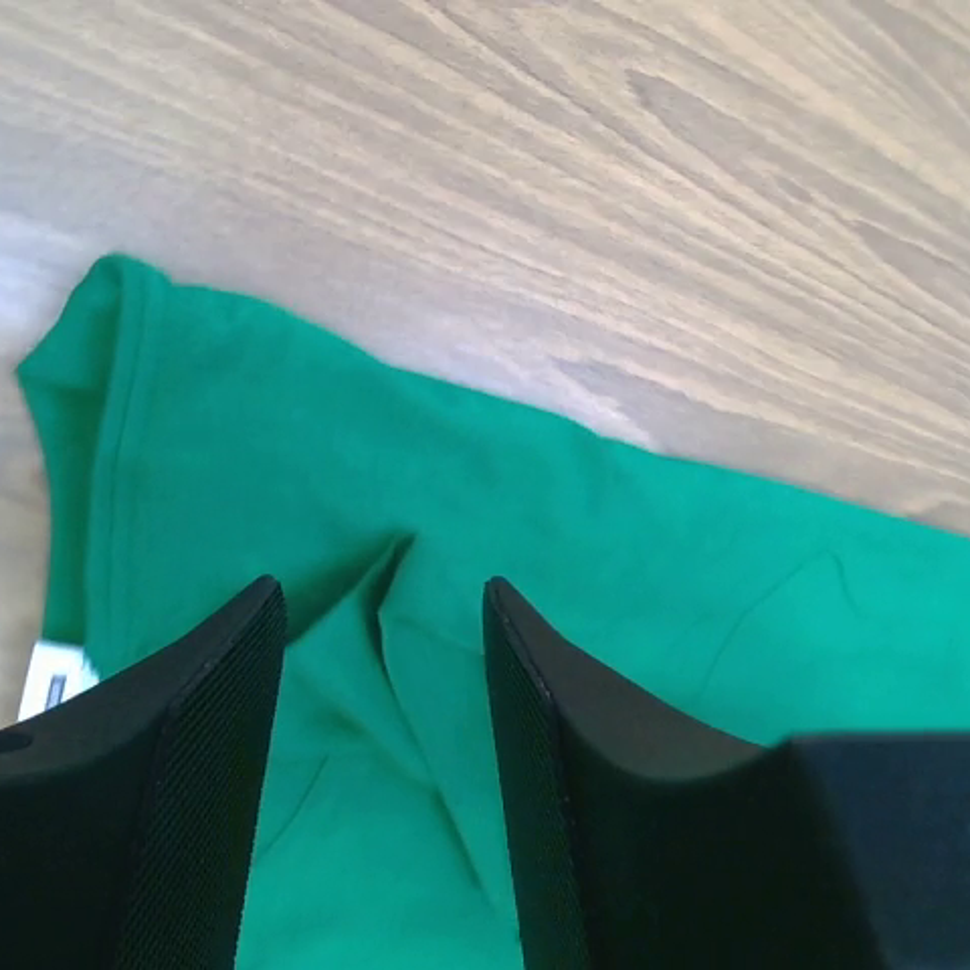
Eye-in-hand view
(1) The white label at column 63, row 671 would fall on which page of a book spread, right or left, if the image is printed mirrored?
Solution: Right.
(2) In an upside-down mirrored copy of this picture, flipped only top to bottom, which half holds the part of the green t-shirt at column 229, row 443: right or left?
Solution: Left.
